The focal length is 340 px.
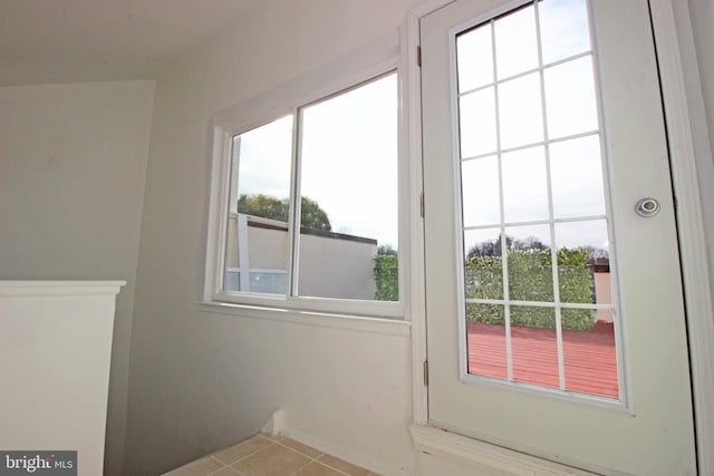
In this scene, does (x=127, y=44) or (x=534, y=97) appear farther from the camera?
(x=127, y=44)

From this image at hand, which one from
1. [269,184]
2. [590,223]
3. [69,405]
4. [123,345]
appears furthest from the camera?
[123,345]

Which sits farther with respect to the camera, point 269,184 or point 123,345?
point 123,345

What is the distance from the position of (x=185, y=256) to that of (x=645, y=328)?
2.50 m

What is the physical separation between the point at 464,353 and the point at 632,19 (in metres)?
1.18

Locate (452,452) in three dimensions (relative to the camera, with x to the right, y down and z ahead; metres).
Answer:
(0.33, 0.73, 1.16)

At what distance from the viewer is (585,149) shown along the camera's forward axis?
107 cm

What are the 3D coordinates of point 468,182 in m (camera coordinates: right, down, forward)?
(0.42, -0.21, 1.29)

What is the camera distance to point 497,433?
113 centimetres

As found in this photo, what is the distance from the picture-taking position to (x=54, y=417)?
1271 mm

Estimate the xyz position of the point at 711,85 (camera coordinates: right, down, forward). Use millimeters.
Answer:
(969, -418, 930)

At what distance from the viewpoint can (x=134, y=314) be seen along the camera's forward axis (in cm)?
271

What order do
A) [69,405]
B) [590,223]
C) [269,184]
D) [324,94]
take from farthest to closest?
1. [269,184]
2. [324,94]
3. [69,405]
4. [590,223]

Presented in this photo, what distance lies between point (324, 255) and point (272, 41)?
136 cm

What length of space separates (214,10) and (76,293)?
6.30 feet

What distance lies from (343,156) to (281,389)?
4.05 ft

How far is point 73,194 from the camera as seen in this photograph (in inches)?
102

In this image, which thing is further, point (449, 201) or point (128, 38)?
point (128, 38)

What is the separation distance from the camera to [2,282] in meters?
1.16

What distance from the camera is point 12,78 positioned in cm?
240

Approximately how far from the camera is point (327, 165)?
1834mm

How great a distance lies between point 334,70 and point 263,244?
3.57ft

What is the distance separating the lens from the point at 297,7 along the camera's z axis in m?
1.96
